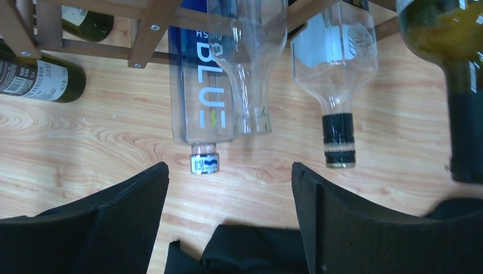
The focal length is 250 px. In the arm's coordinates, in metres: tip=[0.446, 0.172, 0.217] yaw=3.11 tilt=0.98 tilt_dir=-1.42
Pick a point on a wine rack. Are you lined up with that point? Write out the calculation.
Wine rack: at (153, 14)
Where the gripper would land if lowered vertically: (273, 161)
Offset right in the picture ≈ -0.067 m
Offset up in the picture ≈ 0.117 m
Picture right, in the arm's axes = (cos(yaw), sin(yaw)) = (cos(3.11), sin(3.11)) = (-1.000, 0.032)
Picture up, in the arm's axes = (-sin(yaw), cos(yaw)) = (-0.032, -1.000)
Move = offset right × picture right + offset up × picture up = -0.067 × (-1.000, 0.032) + 0.117 × (-0.032, -1.000) = (0.063, -0.119) m
New position = tip + move = (0.446, 0.172) + (0.063, -0.119) = (0.509, 0.053) m
Length of the move = √(0.063² + (-0.119)²) = 0.135 m
Lined up (within 0.02 m)? 0.135 ≥ 0.02, so no
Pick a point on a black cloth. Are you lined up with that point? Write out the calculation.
Black cloth: at (245, 249)
Where the gripper would land if lowered vertically: (273, 161)
Offset right in the picture ≈ -0.030 m
Offset up in the picture ≈ -0.108 m
Picture right, in the arm's axes = (cos(yaw), sin(yaw)) = (cos(3.11), sin(3.11)) = (-1.000, 0.032)
Picture up, in the arm's axes = (-sin(yaw), cos(yaw)) = (-0.032, -1.000)
Move = offset right × picture right + offset up × picture up = -0.030 × (-1.000, 0.032) + (-0.108) × (-0.032, -1.000) = (0.033, 0.107) m
New position = tip + move = (0.446, 0.172) + (0.033, 0.107) = (0.479, 0.279) m
Length of the move = √(0.033² + 0.107²) = 0.112 m
Lined up (within 0.02 m)? 0.112 ≥ 0.02, so no
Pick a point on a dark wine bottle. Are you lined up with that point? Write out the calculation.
Dark wine bottle: at (47, 79)
Where the gripper would land if lowered vertically: (273, 161)
Offset right in the picture ≈ -0.322 m
Offset up in the picture ≈ 0.120 m
Picture right, in the arm's axes = (cos(yaw), sin(yaw)) = (cos(3.11), sin(3.11)) = (-1.000, 0.032)
Picture up, in the arm's axes = (-sin(yaw), cos(yaw)) = (-0.032, -1.000)
Move = offset right × picture right + offset up × picture up = -0.322 × (-1.000, 0.032) + 0.120 × (-0.032, -1.000) = (0.318, -0.130) m
New position = tip + move = (0.446, 0.172) + (0.318, -0.130) = (0.764, 0.042) m
Length of the move = √(0.318² + (-0.130)²) = 0.344 m
Lined up (within 0.02 m)? 0.344 ≥ 0.02, so no
